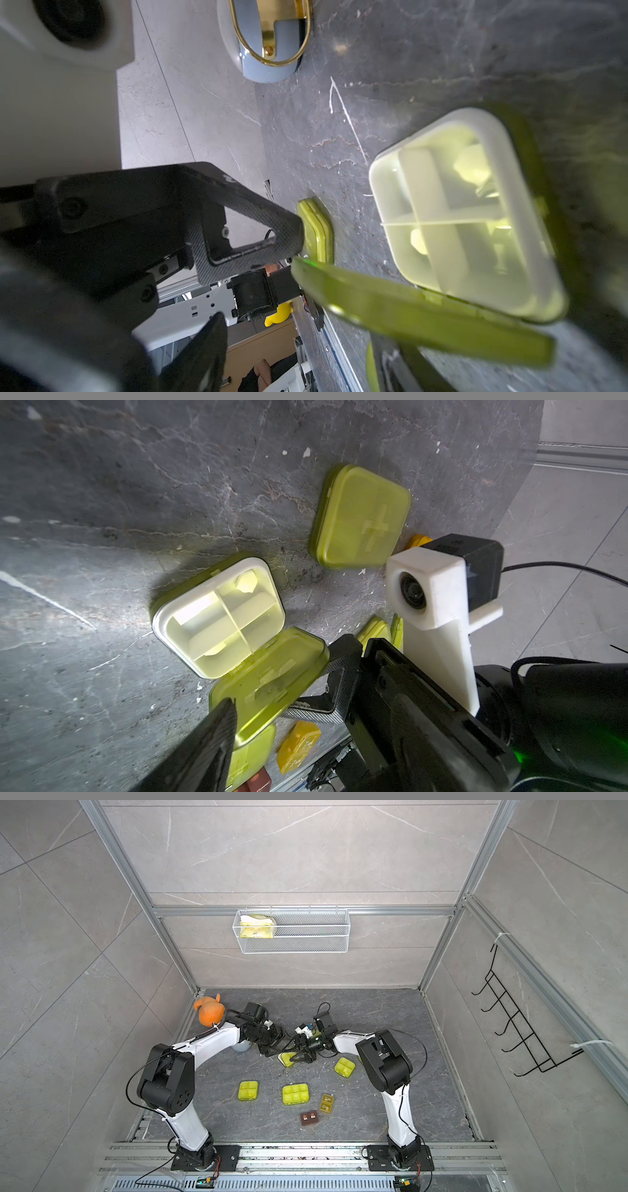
how much do we shift the wrist sideways to center the fingers on the round grey clock at (272, 41)
Answer: Left 2.6 cm.
How far ahead of the fingertips is the round grey clock at (272, 41), measured along the gripper's pointing direction?
Answer: 14.3 cm.
wrist camera vertical offset from the gripper's centerline to the round grey clock at (272, 41)
Answer: Up 11.3 cm.
